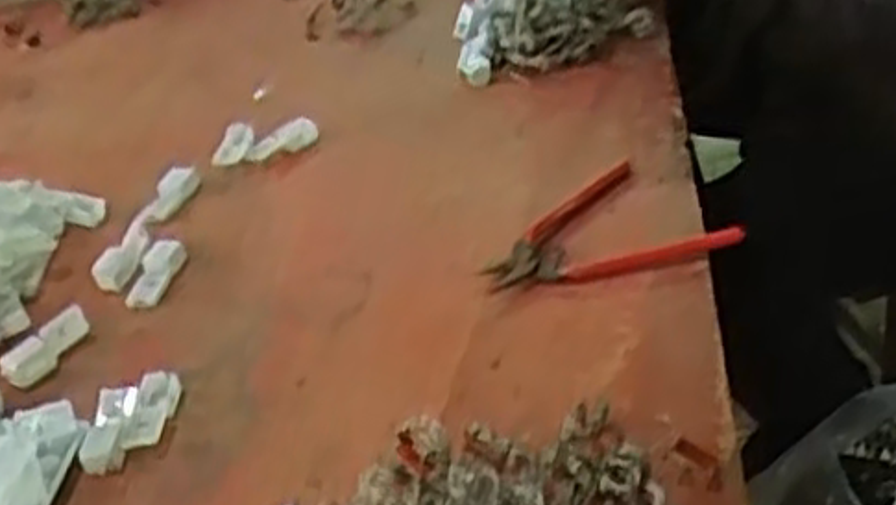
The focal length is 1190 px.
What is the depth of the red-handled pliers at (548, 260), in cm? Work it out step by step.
Edge pixels: (485, 275), (741, 225)
Physical span across the view ~ 15.7 cm
Span in pixels = sqrt((741 - 485)**2 + (275 - 225)**2) = 261 px
Distance from the camera = focal length * physical span / span in pixels = 1190 * 15.7 / 261 = 71.6 cm
